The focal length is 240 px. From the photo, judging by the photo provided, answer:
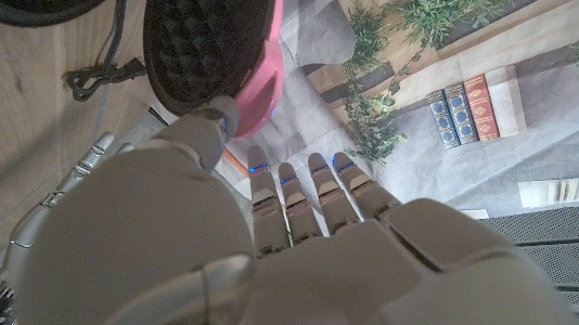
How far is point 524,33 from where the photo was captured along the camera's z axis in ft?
1.19

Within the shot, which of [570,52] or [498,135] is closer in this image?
[570,52]

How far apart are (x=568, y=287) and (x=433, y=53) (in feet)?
3.98

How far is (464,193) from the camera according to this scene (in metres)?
0.61

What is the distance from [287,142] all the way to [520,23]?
0.54 meters

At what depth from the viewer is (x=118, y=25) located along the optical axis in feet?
0.99

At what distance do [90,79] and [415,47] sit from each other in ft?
1.65

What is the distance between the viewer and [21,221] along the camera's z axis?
1.017ft

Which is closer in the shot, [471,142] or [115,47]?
[115,47]

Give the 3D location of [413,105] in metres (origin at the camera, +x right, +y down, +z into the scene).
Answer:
(0.260, -0.108, 0.500)

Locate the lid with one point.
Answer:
(272, 52)

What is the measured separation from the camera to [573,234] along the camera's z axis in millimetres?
992

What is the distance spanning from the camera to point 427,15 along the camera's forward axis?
0.39 meters

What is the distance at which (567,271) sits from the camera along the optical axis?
0.94 m

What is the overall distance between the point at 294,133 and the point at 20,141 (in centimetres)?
52.5

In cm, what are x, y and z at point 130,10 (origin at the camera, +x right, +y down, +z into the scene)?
(-18.8, -16.5, 31.0)

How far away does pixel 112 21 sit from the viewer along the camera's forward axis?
0.991 ft

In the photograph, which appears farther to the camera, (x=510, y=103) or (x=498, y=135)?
(x=498, y=135)
